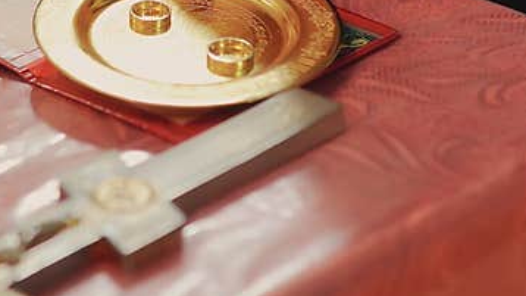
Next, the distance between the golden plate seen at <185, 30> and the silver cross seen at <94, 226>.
0.19 meters
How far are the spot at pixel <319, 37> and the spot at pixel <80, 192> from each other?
0.19 meters
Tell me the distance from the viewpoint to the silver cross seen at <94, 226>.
1.11 meters
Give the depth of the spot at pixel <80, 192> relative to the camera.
1.13 meters
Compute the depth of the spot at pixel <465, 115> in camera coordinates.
1.22 meters
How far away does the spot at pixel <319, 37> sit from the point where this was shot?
1.25 meters
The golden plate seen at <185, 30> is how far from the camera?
1.27 meters
